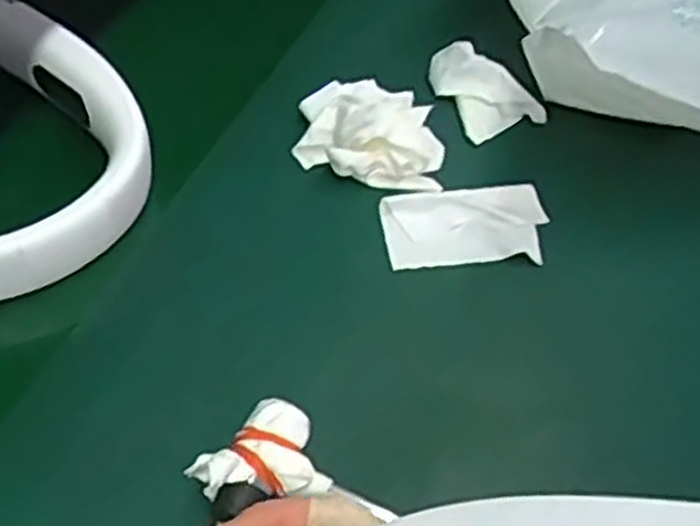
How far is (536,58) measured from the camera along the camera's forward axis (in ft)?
1.77

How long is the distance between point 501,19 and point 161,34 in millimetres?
260

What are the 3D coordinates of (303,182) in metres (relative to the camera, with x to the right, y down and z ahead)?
(-0.029, -0.049, 0.526)

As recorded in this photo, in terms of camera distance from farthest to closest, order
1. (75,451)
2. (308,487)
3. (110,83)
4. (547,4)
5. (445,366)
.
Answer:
1. (547,4)
2. (110,83)
3. (445,366)
4. (75,451)
5. (308,487)

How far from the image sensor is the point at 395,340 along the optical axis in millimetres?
463

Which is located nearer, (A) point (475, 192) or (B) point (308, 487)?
(B) point (308, 487)

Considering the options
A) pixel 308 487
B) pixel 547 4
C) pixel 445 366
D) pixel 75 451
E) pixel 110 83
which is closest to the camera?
pixel 308 487

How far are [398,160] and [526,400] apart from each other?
163 mm

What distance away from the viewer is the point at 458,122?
563 millimetres

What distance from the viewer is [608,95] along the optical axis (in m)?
0.53

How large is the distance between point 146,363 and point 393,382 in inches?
5.12

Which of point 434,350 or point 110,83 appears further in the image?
point 110,83

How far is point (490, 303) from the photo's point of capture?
48.7 cm

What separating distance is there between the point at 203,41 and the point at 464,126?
216 millimetres

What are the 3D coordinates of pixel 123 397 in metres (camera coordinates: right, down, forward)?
(-0.114, 0.067, 0.424)

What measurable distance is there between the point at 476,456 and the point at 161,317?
178 mm

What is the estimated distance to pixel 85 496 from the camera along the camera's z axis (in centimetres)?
40.2

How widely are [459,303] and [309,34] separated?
0.25 meters

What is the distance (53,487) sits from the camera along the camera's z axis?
1.335 feet

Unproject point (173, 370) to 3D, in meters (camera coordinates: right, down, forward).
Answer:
(-0.090, 0.055, 0.434)

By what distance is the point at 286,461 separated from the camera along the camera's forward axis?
378 millimetres

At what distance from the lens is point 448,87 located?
58.6cm
